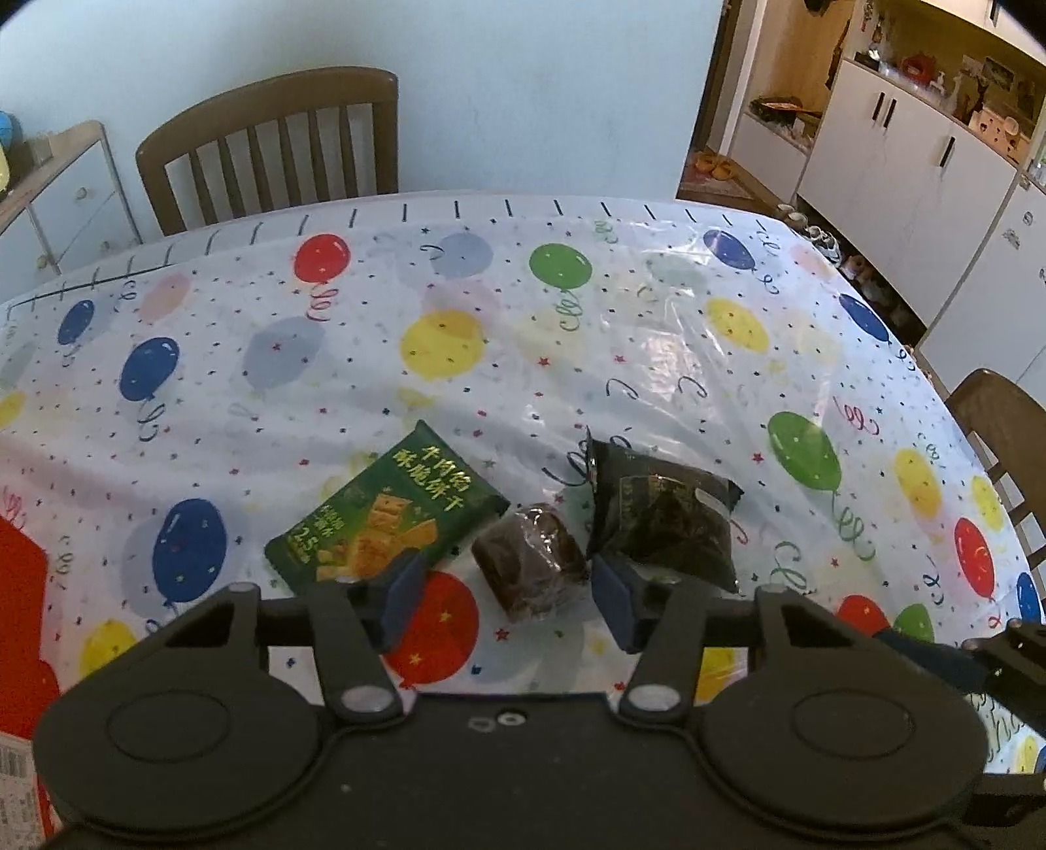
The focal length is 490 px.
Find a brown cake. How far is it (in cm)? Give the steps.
Location: (530, 563)
Endpoints: (503, 517), (557, 603)
Span in the image = √((557 − 503)² + (603 − 517)²) = 102 px
Actual span ≈ 3.5 cm
Distance = focal length × actual span ÷ span in the image = 490 × 3.5 ÷ 102 = 16.8 cm
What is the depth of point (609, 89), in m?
0.80
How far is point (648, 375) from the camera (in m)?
0.24
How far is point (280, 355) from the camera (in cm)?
23.3
